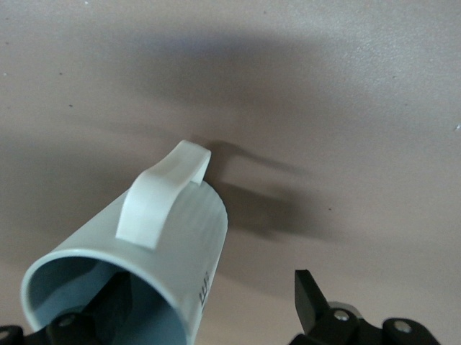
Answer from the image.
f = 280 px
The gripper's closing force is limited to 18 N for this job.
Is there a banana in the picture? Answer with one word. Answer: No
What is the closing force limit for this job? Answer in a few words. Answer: 18 N
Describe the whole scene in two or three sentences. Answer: A white mug with a handle is tipped over on a smooth beige-grey surface, and one black gripper finger reaches into its opening. Another black finger with visible screws is at the lower right. Soft shadows fall across the otherwise mostly bare surface.
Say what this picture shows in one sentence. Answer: A white mug lies on its side on a plain, light-coloured surface, with black gripper fingers at the bottom edge of the view.
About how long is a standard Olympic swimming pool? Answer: A standard Olympic swimming pool is 50 metres long.
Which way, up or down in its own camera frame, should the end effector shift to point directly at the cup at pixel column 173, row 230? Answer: up
